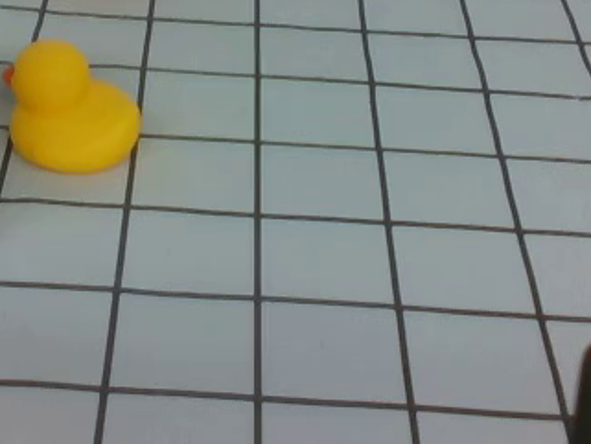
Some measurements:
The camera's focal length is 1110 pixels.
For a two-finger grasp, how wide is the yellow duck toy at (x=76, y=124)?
That'd be about 5.2 cm.
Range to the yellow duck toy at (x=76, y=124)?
The depth is 41.0 cm.
